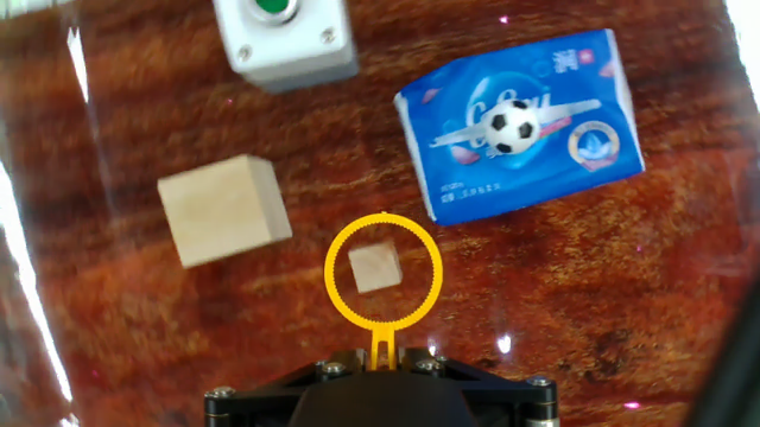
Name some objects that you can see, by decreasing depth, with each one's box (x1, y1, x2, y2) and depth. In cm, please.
1. small wooden cube: [348, 242, 403, 293]; 37.4 cm
2. small wooden cube: [158, 155, 292, 268]; 34.8 cm
3. blue tissue pack: [394, 30, 645, 225]; 34.4 cm
4. white button box: [214, 0, 359, 93]; 32.8 cm

